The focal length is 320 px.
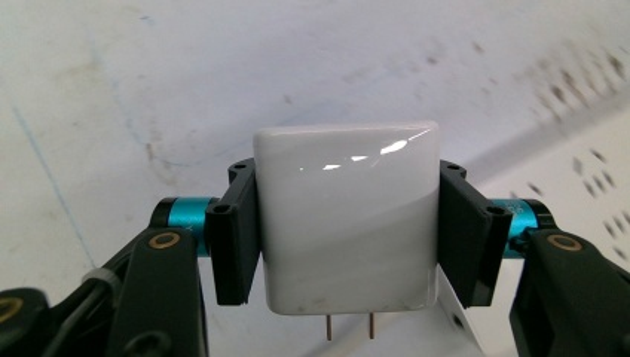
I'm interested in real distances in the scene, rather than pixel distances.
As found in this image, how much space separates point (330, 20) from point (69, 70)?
0.156m

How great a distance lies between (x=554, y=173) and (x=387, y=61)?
4.48 inches

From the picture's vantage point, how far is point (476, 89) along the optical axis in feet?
0.667

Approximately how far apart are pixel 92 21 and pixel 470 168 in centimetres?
24.2

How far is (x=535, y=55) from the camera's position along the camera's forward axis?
207 mm

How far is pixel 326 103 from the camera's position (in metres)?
0.196

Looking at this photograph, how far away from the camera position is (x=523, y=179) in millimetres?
174

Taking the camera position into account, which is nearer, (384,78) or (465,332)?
(465,332)

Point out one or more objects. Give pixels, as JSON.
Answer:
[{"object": "white plug block", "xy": [346, 219]}]

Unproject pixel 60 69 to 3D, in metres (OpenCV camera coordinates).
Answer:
(-0.147, -0.063, 0.184)

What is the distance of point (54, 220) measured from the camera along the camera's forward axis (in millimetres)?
182

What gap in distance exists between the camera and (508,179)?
173 mm

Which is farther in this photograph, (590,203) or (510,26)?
(510,26)

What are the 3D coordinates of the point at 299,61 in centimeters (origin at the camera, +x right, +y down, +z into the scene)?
(-1.0, -7.1, 19.5)

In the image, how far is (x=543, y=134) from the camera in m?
0.205

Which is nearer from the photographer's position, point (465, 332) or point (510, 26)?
point (465, 332)

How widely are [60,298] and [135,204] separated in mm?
67

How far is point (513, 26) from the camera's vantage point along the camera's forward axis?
0.207 m
